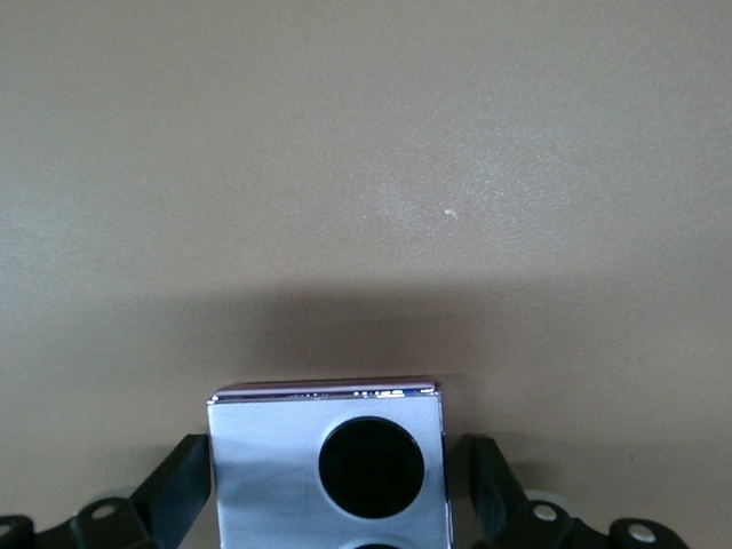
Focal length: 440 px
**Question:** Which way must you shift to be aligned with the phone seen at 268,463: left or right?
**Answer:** left

